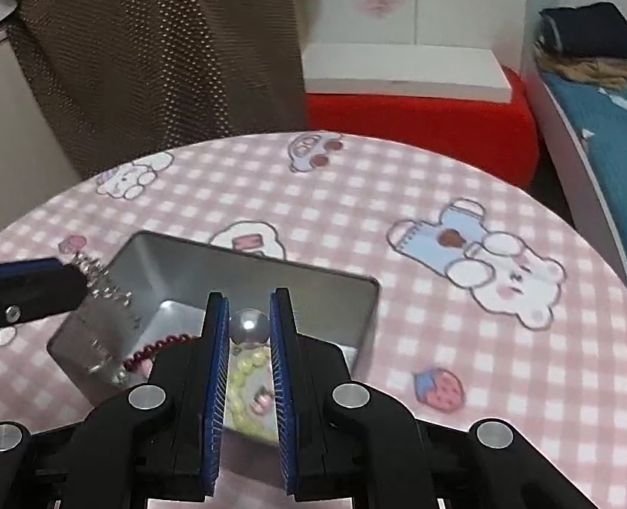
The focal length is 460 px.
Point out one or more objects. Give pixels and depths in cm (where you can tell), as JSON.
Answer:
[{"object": "pale yellow bead bracelet", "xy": [242, 370]}, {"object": "silver chain", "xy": [107, 306]}, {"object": "open silver tin box", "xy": [327, 293], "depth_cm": 24.2}, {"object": "dark red bead bracelet", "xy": [153, 348]}, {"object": "white pearl", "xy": [250, 326]}]

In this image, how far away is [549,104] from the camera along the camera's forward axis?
1139mm

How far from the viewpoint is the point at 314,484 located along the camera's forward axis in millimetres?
71

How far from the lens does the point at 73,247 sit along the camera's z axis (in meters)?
0.350

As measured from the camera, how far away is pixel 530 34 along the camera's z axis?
127.0 cm

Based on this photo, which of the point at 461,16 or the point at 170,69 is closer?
the point at 170,69

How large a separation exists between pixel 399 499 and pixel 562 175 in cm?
121.1

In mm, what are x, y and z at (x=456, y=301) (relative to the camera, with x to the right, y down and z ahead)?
(95, 32, 296)

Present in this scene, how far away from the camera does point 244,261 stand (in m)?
0.244

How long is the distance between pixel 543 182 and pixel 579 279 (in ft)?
3.843

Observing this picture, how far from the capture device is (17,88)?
0.829m

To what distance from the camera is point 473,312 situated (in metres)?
0.289

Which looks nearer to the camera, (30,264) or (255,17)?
(30,264)

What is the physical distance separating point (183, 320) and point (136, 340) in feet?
0.112

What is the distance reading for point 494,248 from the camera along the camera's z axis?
325 mm

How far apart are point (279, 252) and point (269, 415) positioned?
0.426ft

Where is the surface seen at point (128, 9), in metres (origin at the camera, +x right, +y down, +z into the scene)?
(-0.329, -0.445, 0.704)

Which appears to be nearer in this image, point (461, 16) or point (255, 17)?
point (255, 17)
